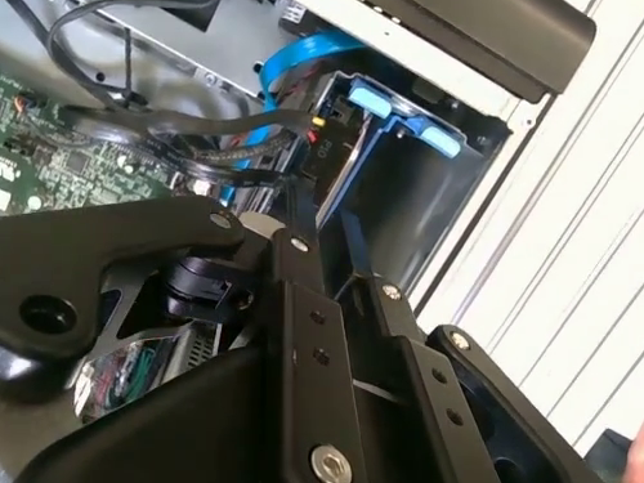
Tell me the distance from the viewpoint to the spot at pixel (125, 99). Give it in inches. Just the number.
12
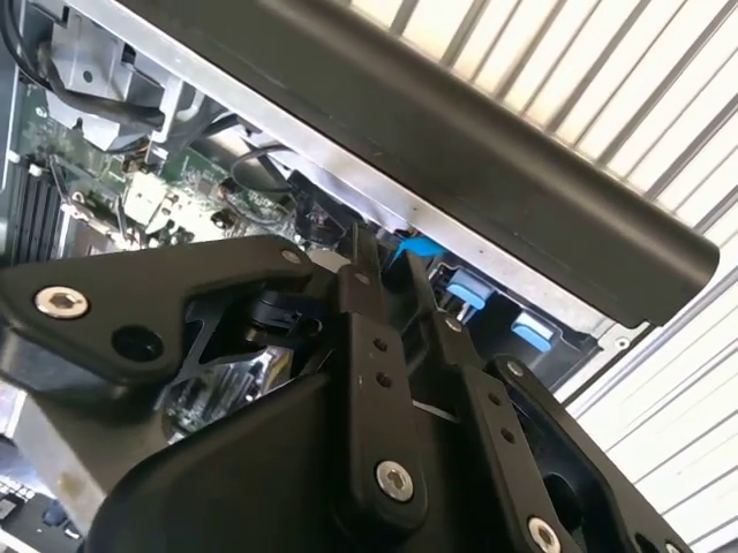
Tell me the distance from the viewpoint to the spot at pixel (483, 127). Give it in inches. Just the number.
6
